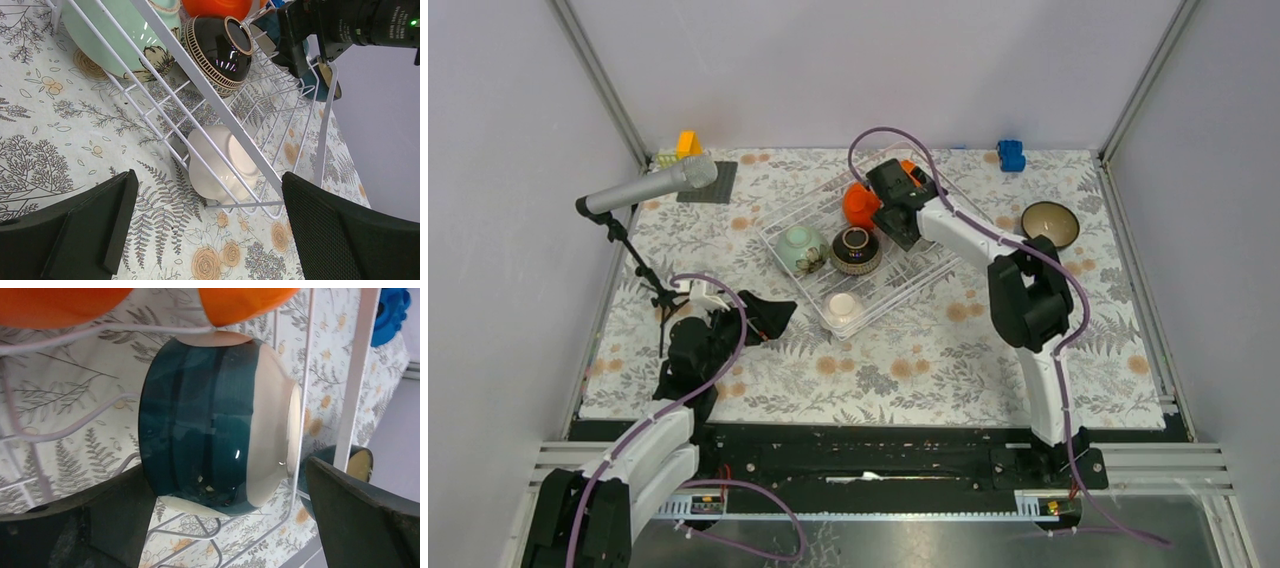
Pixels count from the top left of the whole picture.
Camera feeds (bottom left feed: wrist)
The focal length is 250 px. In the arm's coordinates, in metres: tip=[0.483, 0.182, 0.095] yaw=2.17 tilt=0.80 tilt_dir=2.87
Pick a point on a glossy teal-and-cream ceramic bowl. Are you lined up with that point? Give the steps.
Glossy teal-and-cream ceramic bowl: pixel (206, 422)
Where the gripper would land if lowered vertically: (232, 461)
Offset right in the image: about -0.030 m
Offset up in the image: about 0.038 m
Image right, in the arm's axes = (cos(yaw), sin(yaw)) = (cos(2.17), sin(2.17)) = (-0.564, 0.826)
Image up, in the arm's axes = (-sin(yaw), cos(yaw)) = (-0.826, -0.564)
Move = offset right * image right + offset up * image up = -0.030 * (-0.564, 0.826) + 0.038 * (-0.826, -0.564) = (-0.014, -0.046) m
New position = tip + move = (0.483, 0.182) + (-0.014, -0.046) = (0.469, 0.136) m
Length of the move = sqrt((-0.014)^2 + (-0.046)^2) = 0.048 m
Lined up (within 0.02 m)? 0.048 >= 0.02, so no
